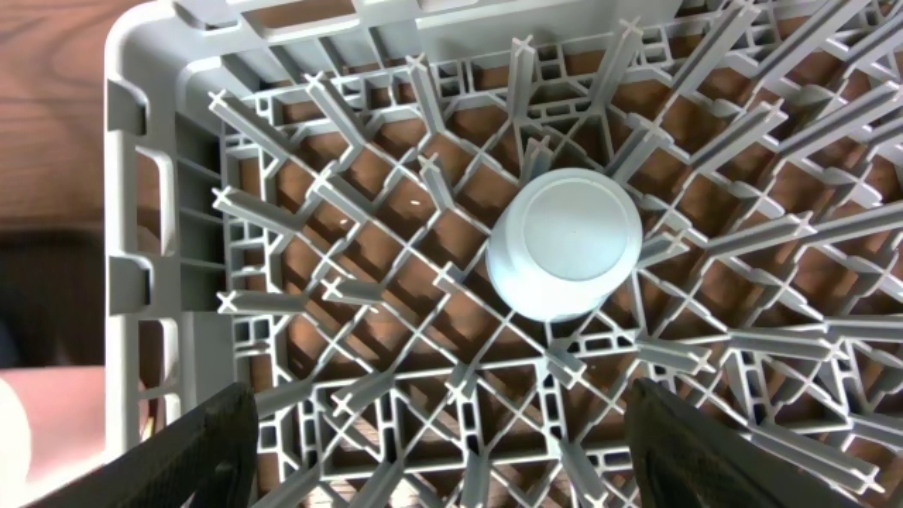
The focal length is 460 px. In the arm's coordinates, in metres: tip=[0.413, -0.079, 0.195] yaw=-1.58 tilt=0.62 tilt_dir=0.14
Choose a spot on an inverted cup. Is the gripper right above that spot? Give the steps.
Inverted cup: pixel (566, 243)
Spot straight below the gripper: (480, 364)
Gap right in the image: about 0.040 m
Gap up in the image: about 0.054 m
Image right, in the arm's axes = (cos(yaw), sin(yaw)) = (cos(-1.58), sin(-1.58)) = (-0.009, -1.000)
Image up, in the arm's axes = (-sin(yaw), cos(yaw)) = (1.000, -0.009)
Move = gap right * image right + gap up * image up = 0.040 * (-0.009, -1.000) + 0.054 * (1.000, -0.009) = (0.054, -0.040) m
New position = tip + move = (0.413, -0.079) + (0.054, -0.040) = (0.467, -0.119) m
Distance to move = sqrt(0.054^2 + (-0.040)^2) = 0.067 m
Lined up (within 0.02 m)? 0.067 >= 0.02, so no
